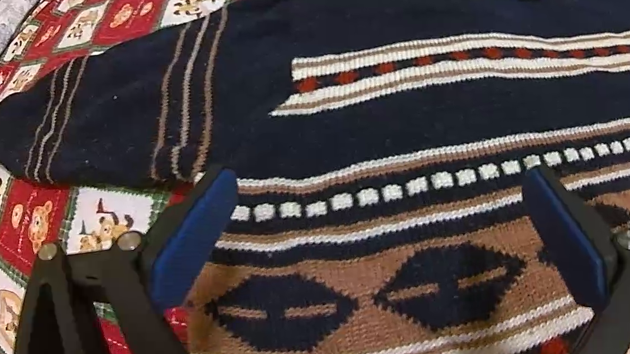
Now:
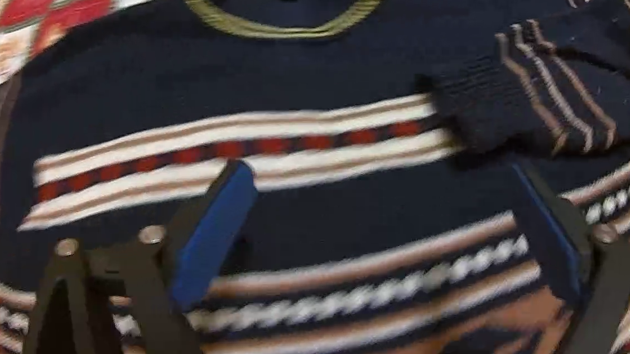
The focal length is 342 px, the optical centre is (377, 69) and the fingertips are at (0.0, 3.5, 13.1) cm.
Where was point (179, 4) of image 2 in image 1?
out of view
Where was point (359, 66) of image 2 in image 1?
[561, 13]
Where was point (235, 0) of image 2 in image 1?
out of view
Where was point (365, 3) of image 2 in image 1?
out of view
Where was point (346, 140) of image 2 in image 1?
[568, 55]
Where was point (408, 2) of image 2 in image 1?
out of view
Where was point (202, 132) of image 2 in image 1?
[467, 42]
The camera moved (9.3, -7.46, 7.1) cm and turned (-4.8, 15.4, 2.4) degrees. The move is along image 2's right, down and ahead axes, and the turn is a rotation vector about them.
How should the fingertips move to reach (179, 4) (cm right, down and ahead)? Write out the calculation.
Match in image 1: out of view, so can't triangulate
Depth by eye ≈ 21.6 cm
Right of the camera ≈ -14.5 cm
Down from the camera ≈ -4.8 cm
Offset = (right, down, depth) - fingertips = (-14.5, -4.8, 21.6) - (0.0, 3.5, 13.1) = (-14.5, -8.3, 8.5) cm
Would closing now pinch that exact spot? no
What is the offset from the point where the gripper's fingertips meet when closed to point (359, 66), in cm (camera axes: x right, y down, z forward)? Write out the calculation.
Match in image 1: (561, 13)
Lens distortion: too large to triangulate
Depth by eye ≈ 21.5 cm
Right of the camera = (x - centre x) · depth / focal length = (359 - 377) · 21.5 / 342 = -1.1 cm
Down from the camera = (y - centre y) · depth / focal length = (66 - 69) · 21.5 / 342 = -0.2 cm
Offset = (right, down, depth) - fingertips = (-1.1, -0.2, 21.5) - (0.0, 3.5, 13.1) = (-1.1, -3.7, 8.4) cm
Would closing now pinch that exact spot? no
